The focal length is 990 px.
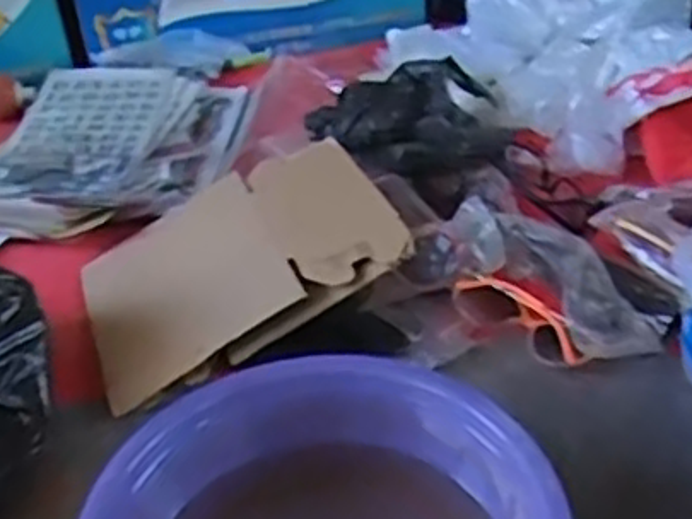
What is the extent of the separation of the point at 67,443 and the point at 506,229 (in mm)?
415

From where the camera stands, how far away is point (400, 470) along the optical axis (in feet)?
2.27

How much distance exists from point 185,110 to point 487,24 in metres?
0.38

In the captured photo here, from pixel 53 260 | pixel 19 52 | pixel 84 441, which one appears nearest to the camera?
pixel 84 441

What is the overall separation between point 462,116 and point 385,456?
1.536ft

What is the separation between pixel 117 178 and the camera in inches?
41.00

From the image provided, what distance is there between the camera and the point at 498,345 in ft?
2.75

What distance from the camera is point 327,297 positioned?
806mm

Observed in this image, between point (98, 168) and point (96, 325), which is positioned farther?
point (98, 168)

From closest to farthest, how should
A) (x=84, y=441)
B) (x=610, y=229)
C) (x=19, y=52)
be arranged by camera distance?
1. (x=84, y=441)
2. (x=610, y=229)
3. (x=19, y=52)

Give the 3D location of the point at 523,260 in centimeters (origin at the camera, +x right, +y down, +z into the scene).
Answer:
(15.5, 0.1, 86.9)

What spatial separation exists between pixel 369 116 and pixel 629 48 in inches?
11.80

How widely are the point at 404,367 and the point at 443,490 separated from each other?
8.9 centimetres

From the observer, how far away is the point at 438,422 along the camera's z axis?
2.221 feet

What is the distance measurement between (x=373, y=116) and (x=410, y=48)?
21.8 centimetres

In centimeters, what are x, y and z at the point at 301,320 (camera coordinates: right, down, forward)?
(-3.6, 5.0, 80.5)

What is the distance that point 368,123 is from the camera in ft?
3.38

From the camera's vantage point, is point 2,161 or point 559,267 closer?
point 559,267

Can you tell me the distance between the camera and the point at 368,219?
85.2cm

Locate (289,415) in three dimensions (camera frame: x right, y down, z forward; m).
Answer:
(-0.040, 0.110, 0.694)

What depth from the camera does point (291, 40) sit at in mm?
1289

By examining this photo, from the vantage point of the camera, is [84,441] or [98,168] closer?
[84,441]

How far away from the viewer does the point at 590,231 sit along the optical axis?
2.990 ft
